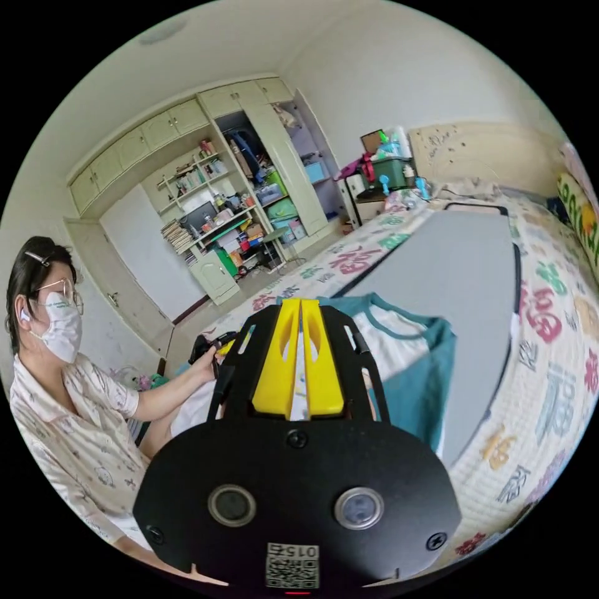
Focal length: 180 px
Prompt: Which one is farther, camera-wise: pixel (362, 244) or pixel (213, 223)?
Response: Pixel (213, 223) is farther.

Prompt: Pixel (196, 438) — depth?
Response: Roughly 0.04 meters.

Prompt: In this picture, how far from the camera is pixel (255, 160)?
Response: About 2.36 meters from the camera.

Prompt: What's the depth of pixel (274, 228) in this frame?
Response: 3.09 meters.

